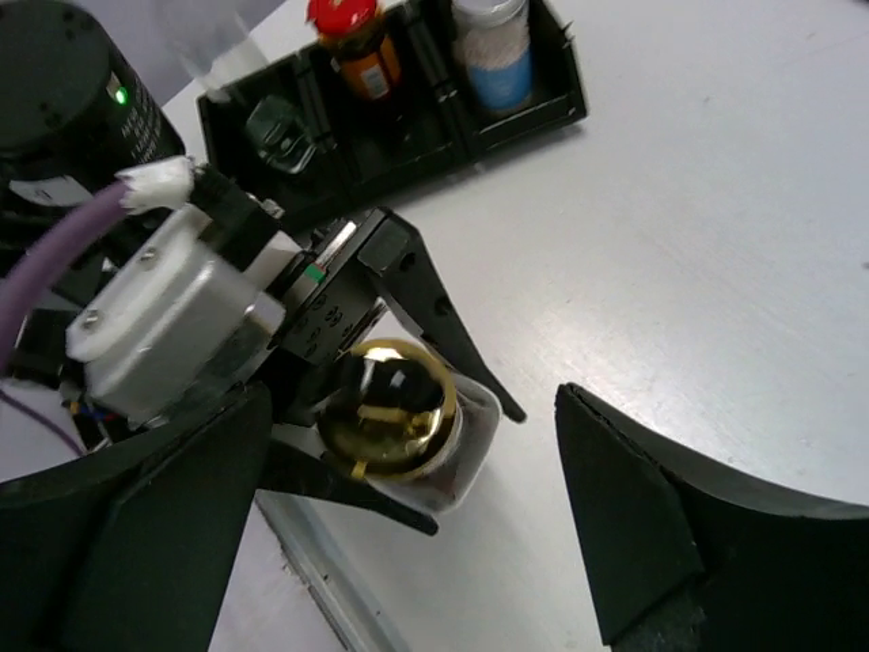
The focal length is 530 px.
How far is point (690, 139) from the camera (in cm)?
49.9
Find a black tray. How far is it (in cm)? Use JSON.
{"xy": [375, 152], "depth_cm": 57.3}
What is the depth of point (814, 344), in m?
0.419
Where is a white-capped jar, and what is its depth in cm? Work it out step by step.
Location: (493, 48)
Edges: (459, 57), (530, 53)
Apparent span = sqrt((530 - 459)^2 + (57 - 53)^2) = 71 px
Real span ≈ 6.2 cm
Depth = focal length * real span / apparent span = 530 * 6.2 / 71 = 46.3 cm
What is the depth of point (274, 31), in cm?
68.1
